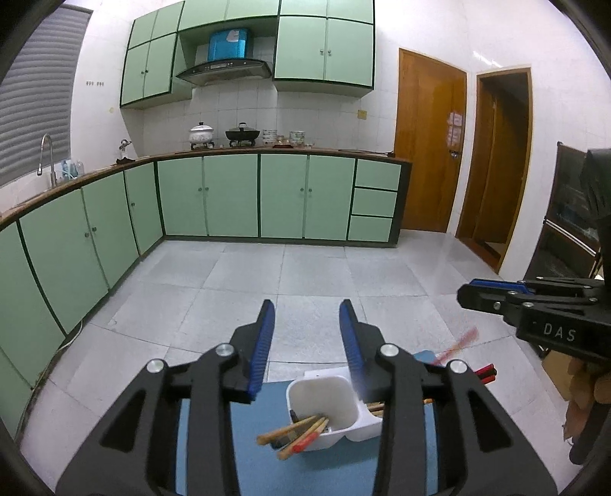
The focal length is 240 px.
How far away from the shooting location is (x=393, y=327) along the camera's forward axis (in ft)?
3.794

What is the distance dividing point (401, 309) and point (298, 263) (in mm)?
807

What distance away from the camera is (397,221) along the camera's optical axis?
190.2 centimetres

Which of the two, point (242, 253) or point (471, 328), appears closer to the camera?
point (471, 328)

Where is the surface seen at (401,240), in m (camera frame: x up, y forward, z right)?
(0.092, 2.193, 0.932)

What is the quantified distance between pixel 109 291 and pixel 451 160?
3420mm

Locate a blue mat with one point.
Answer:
(267, 458)

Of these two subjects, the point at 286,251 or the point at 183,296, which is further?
the point at 286,251

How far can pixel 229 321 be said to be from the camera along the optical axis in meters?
1.138

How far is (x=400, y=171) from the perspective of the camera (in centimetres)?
170.0

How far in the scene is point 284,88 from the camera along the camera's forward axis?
5.644ft

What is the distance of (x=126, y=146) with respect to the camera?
1.580m

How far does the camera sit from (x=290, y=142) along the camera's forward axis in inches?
68.08

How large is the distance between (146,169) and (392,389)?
82.48 inches

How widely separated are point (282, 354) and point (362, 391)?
1.015m

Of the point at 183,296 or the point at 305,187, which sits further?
the point at 305,187

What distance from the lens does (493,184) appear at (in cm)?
208.1

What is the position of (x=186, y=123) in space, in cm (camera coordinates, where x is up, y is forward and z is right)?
(130.3, 193.2, -123.8)

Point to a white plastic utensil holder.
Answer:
(325, 397)

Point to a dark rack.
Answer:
(565, 221)
